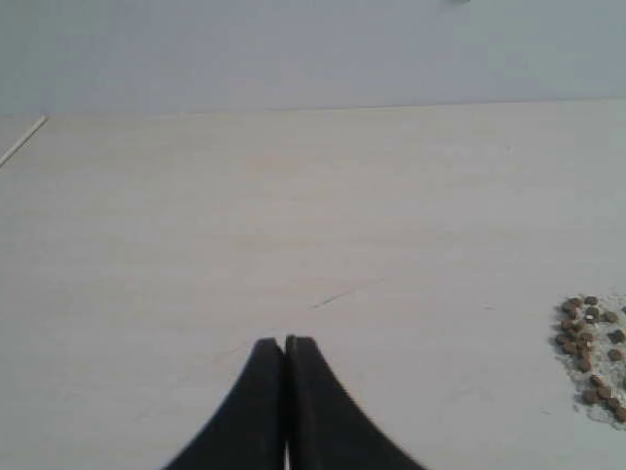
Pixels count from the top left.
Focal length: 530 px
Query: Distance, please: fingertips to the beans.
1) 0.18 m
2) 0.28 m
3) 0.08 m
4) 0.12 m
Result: 2)
